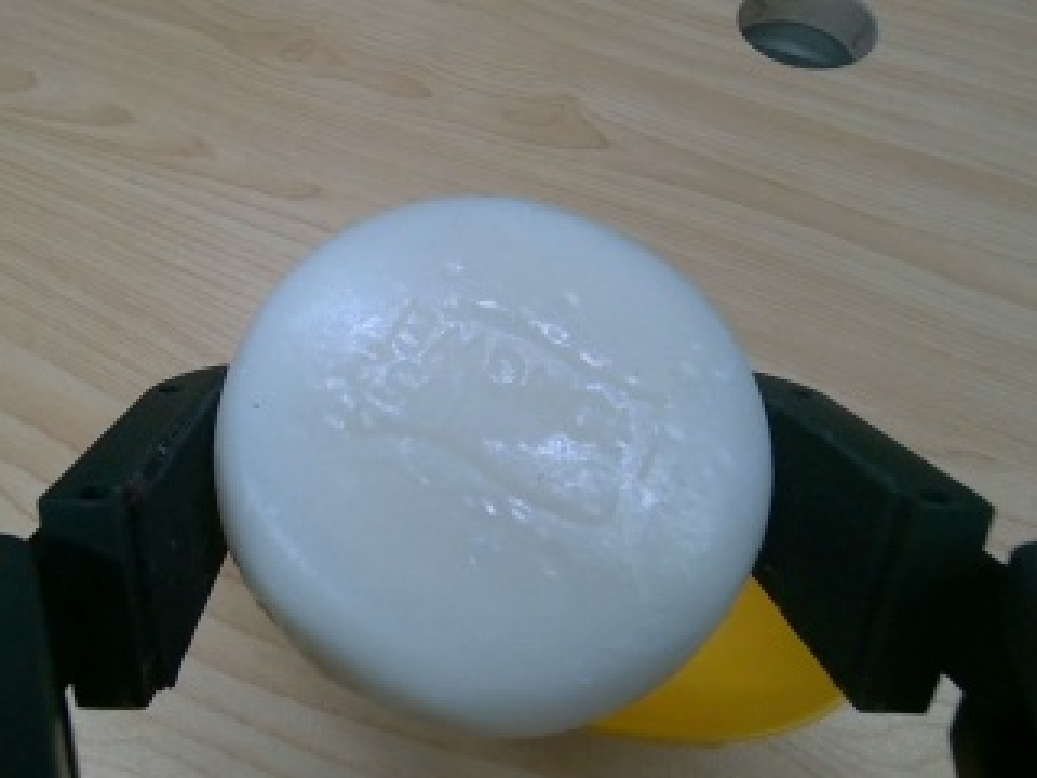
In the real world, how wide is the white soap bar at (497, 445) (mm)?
Approx. 60 mm.
